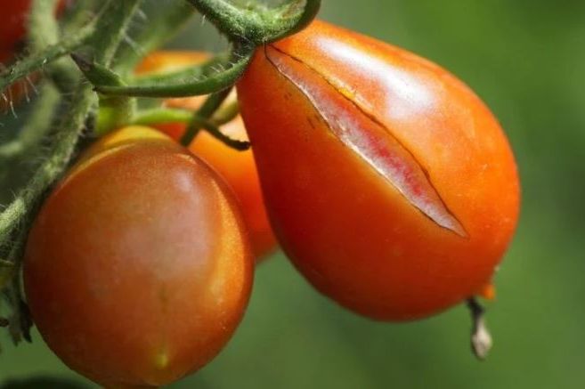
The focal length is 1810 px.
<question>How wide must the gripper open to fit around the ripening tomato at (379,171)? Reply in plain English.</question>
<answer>In reality, the ripening tomato at (379,171) is 36 mm wide.</answer>
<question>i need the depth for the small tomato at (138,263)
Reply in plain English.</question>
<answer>The distance between the camera and the small tomato at (138,263) comes out to 249 mm.</answer>
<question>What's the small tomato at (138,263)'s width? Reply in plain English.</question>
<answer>The small tomato at (138,263) is approximately 36 mm in width.</answer>
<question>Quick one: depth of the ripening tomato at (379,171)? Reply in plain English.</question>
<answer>The ripening tomato at (379,171) appears at a camera distance of 266 mm.</answer>
